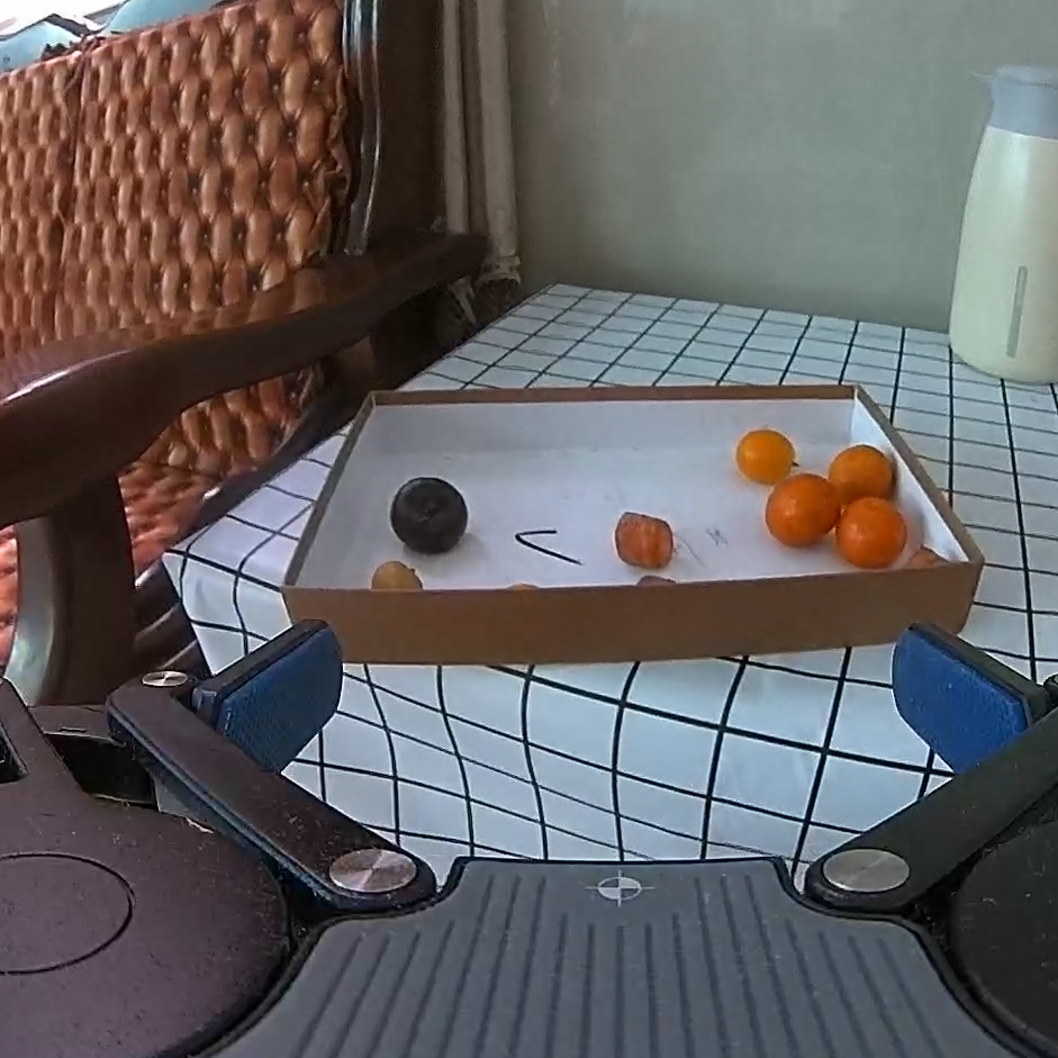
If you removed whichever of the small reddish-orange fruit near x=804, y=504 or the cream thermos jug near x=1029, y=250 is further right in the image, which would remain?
the small reddish-orange fruit
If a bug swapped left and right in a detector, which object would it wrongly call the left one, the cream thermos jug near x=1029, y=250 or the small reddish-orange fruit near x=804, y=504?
the cream thermos jug
